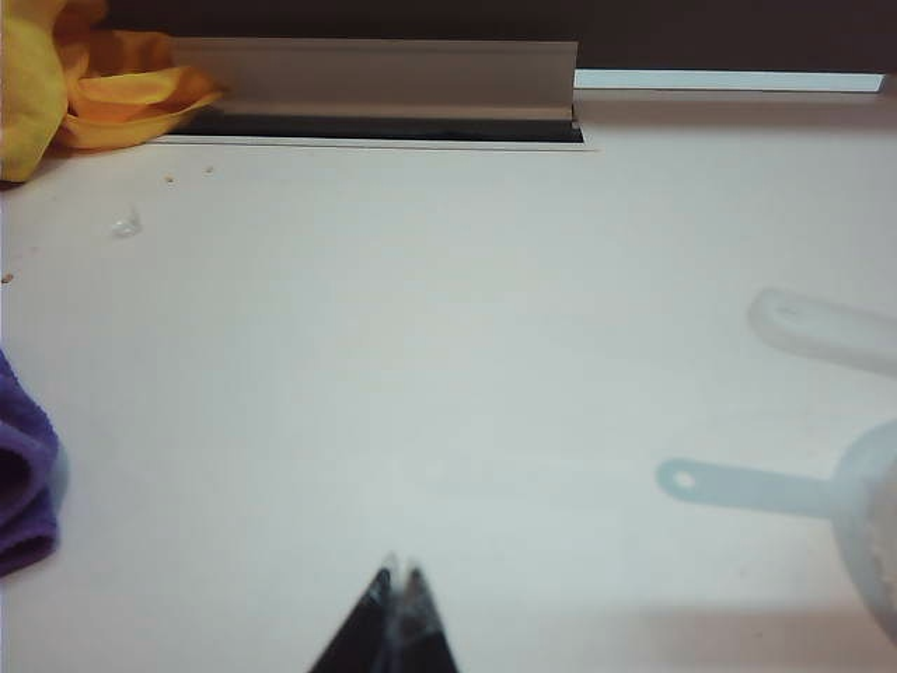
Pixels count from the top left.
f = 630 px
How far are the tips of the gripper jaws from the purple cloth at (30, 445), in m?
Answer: About 0.205 meters.
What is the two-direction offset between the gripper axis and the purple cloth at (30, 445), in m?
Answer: Left: 0.151 meters, then down: 0.069 meters.
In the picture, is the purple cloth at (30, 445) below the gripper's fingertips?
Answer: No.
